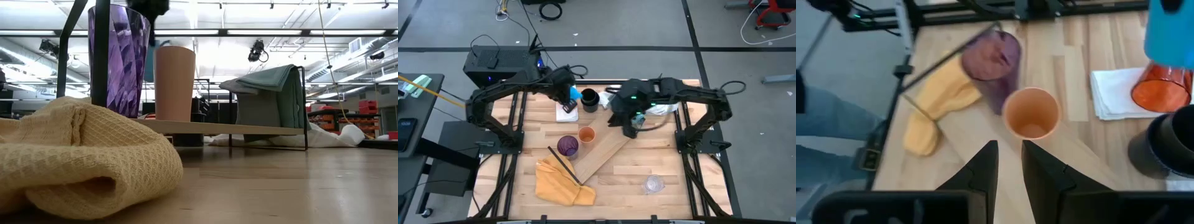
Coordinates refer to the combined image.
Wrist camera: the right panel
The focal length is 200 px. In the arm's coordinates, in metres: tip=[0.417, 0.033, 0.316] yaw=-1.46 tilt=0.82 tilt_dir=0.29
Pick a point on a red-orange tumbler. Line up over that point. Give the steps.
Red-orange tumbler: pixel (1163, 93)
Where the gripper would land: (1029, 192)
Offset right in the image ≈ 0.269 m
Offset up in the image ≈ 0.168 m
Image right, in the arm's axes = (cos(yaw), sin(yaw)) = (cos(-1.46), sin(-1.46)) = (0.111, -0.994)
Image up, in the arm's axes = (-sin(yaw), cos(yaw)) = (0.994, 0.111)
Move = offset right × image right + offset up × image up = 0.269 × (0.111, -0.994) + 0.168 × (0.994, 0.111) = (0.197, -0.249) m
New position = tip + move = (0.417, 0.033) + (0.197, -0.249) = (0.614, -0.216) m
Length of the move = √(0.197² + (-0.249)²) = 0.318 m
Lined up to begin with (within 0.02 m)? 0.318 ≥ 0.02, so no
